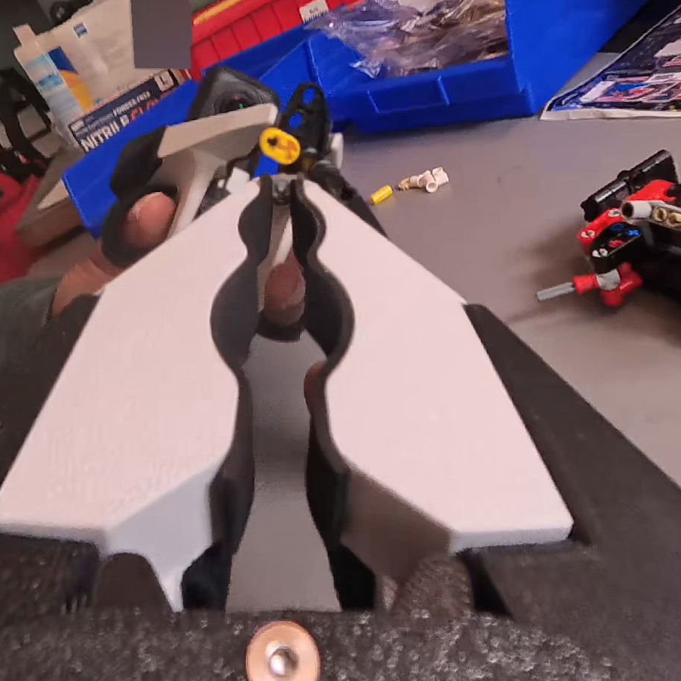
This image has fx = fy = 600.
### Depth estimate for the spot at (223, 321), please. (Unit: m)
0.094 metres.

### Depth ordering question: the spot at (233, 485) in front of the spot at (455, 199) relative to the camera? (yes/no)
Yes.

### The spot at (418, 423) — depth? (Unit: m)
0.079 metres.

### Depth of the spot at (348, 10) from the viewer? (Unit: m)
0.524 metres.

